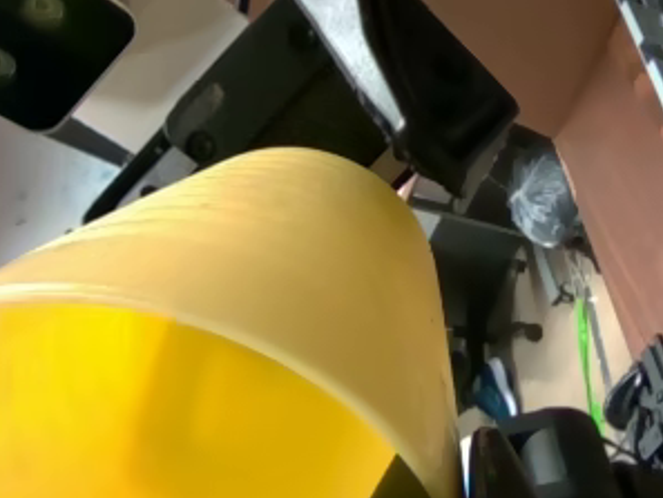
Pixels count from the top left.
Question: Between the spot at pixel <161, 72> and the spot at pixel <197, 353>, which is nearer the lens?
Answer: The spot at pixel <197, 353>.

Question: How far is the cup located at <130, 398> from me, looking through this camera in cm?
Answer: 14.0 cm.

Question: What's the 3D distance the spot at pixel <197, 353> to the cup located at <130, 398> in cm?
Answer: 1.4 cm.

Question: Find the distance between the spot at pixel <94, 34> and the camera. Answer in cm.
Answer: 18.9 cm.

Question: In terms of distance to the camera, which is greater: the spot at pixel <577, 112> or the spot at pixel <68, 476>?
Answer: The spot at pixel <577, 112>.

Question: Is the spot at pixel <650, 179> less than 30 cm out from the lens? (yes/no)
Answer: No.

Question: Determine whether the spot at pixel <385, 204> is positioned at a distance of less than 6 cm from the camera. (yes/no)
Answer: No.

